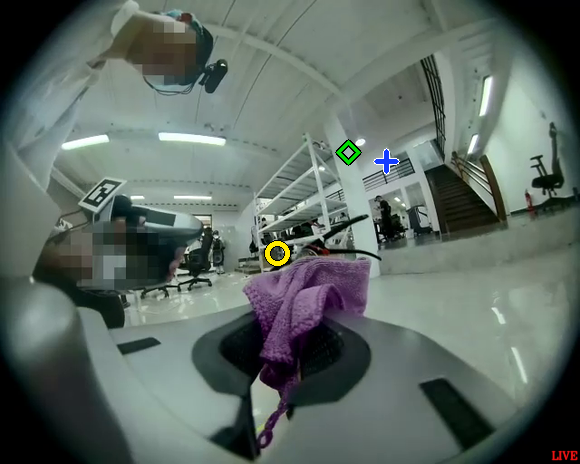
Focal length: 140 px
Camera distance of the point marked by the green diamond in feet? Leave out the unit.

5.5

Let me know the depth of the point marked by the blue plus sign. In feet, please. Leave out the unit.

18.1

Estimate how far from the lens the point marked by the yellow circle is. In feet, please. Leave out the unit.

9.9

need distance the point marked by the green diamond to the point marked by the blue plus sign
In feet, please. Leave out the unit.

20.1

